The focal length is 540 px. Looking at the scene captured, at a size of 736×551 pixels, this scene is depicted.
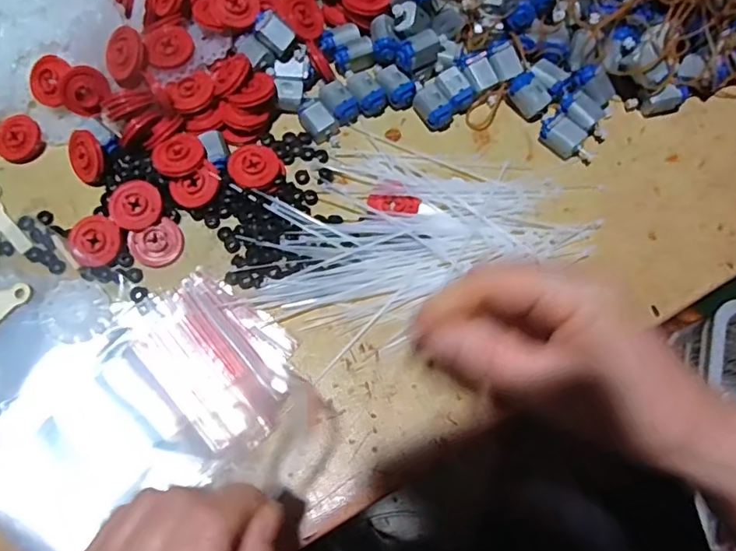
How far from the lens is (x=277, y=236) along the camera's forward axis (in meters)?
0.34

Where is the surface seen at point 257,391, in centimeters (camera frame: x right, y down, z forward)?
(-6.5, 6.8, 30.9)

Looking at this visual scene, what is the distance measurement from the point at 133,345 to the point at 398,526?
0.77 m

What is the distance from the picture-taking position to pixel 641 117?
397mm

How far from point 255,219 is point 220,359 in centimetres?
9.2

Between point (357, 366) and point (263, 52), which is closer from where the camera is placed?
point (357, 366)

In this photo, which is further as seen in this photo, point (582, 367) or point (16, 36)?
point (16, 36)

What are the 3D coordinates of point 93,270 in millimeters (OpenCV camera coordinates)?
(-172, -3, 327)

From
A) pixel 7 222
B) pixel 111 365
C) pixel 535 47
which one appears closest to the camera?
pixel 111 365

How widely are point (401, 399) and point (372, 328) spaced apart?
45mm

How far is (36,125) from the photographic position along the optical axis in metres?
0.35

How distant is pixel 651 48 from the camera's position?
37.1 cm

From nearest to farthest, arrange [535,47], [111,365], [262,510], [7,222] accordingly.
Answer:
1. [262,510]
2. [111,365]
3. [7,222]
4. [535,47]

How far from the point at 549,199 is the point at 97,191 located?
29.6cm

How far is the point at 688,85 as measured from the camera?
0.40 meters

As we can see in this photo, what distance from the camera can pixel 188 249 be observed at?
1.117ft

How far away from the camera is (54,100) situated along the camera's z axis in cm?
35.6

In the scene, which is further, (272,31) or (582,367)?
(272,31)

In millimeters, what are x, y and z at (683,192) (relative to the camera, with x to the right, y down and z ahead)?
(201, -52, 376)

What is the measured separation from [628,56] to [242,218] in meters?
0.27

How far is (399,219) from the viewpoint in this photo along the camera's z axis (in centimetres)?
34.8

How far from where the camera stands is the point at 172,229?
339mm

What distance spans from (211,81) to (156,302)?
0.15 metres
